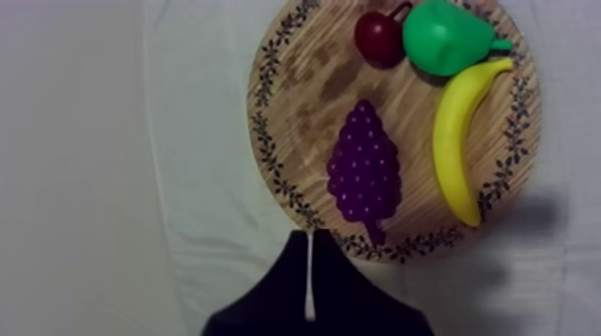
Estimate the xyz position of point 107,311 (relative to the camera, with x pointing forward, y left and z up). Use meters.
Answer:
(0.449, 0.303, -0.221)

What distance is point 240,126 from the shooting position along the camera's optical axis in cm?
44.8

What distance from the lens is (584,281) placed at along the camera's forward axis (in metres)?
0.256

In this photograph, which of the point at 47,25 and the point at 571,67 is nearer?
the point at 571,67

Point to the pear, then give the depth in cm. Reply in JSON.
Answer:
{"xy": [442, 37], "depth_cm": 25.4}

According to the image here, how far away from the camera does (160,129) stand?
53.1 centimetres

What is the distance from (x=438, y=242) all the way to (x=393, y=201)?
0.067m

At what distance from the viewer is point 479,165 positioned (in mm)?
303

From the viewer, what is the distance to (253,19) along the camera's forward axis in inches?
16.42

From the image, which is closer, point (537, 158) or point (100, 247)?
point (537, 158)

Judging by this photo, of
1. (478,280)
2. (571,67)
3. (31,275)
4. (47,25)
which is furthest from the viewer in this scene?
(47,25)

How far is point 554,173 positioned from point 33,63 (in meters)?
0.658

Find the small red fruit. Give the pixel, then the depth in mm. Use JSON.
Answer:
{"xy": [380, 37], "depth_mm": 301}

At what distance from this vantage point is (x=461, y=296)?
1.084 feet

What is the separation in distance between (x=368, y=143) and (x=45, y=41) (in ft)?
1.565

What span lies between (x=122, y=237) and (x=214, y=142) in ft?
0.720

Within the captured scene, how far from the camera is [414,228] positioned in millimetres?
345

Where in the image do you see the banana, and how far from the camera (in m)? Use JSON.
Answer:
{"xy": [460, 134], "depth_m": 0.284}

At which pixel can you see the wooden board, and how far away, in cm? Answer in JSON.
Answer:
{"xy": [304, 88], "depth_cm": 39.0}

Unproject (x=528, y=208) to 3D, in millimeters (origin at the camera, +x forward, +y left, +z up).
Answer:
(287, -225, -38)

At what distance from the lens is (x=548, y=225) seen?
0.276 metres
